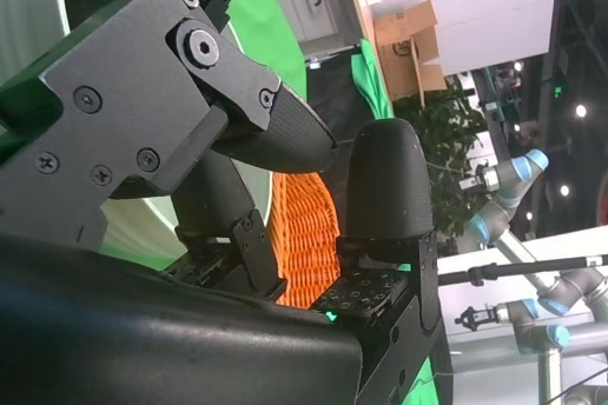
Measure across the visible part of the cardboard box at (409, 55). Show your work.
Actual size ≈ 45.4 cm
Edges: (403, 11), (416, 93)
Size in the image = √((416 − 403)² + (93 − 11)²) = 83 px
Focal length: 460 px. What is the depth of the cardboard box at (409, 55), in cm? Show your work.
Depth = focal length × actual size / size in the image = 460 × 45.4 / 83 = 251.6 cm
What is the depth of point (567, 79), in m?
6.148
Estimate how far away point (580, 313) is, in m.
1.815
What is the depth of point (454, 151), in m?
5.231
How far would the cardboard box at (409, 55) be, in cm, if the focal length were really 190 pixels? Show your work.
Depth = focal length × actual size / size in the image = 190 × 45.4 / 83 = 103.9 cm
